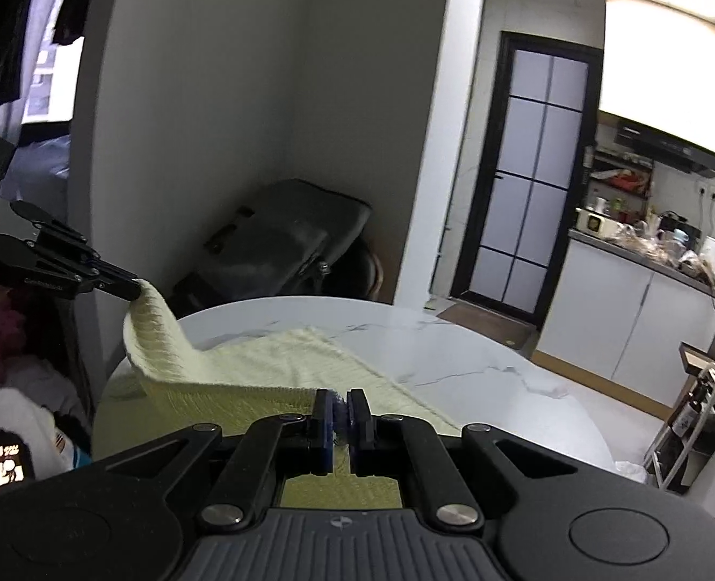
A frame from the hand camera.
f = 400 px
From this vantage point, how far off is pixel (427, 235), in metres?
1.172 meters
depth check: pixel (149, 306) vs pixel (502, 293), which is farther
pixel (502, 293)
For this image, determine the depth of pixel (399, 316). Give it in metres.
0.659 meters
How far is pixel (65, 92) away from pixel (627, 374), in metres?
3.478 meters
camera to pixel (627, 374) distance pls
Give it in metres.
1.796 meters
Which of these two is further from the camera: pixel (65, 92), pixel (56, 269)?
pixel (65, 92)
